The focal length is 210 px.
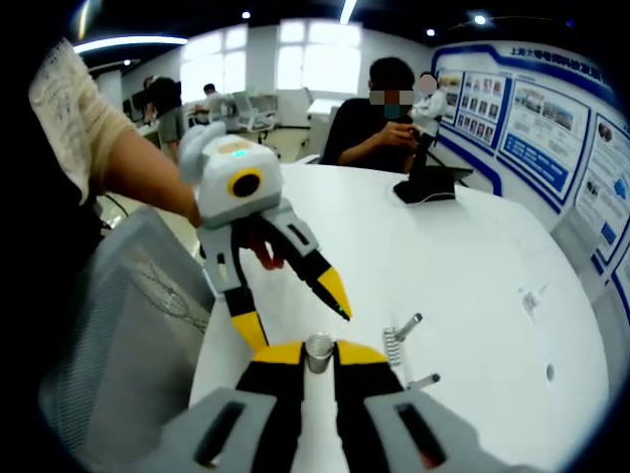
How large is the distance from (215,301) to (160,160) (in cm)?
21.8

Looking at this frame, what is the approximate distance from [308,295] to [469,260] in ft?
1.116

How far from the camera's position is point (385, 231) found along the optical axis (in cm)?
40.9

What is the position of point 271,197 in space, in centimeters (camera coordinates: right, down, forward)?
(-3.9, -3.5, 18.4)

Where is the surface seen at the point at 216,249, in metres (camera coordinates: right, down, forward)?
(-0.082, 0.010, 0.164)

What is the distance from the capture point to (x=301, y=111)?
401.5 cm

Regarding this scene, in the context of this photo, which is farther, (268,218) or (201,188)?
(268,218)

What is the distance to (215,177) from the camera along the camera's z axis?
130 mm

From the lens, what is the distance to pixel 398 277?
1.052ft

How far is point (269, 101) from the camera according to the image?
12.549ft

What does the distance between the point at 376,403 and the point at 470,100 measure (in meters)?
3.747

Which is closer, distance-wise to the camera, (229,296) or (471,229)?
(229,296)

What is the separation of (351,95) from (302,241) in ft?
15.193

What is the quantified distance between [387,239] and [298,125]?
15.141ft

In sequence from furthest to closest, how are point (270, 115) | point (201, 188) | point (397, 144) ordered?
point (270, 115), point (397, 144), point (201, 188)

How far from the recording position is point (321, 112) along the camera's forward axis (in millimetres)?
1789

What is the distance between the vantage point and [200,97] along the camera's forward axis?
3561 millimetres

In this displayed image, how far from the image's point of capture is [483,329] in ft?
0.772

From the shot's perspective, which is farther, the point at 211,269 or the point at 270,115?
the point at 270,115

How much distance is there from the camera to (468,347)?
0.712 feet

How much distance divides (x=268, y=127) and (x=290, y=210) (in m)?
2.598

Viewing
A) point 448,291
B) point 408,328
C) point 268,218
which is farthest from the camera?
point 448,291

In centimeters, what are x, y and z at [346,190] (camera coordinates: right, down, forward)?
(8.0, -11.7, 52.9)
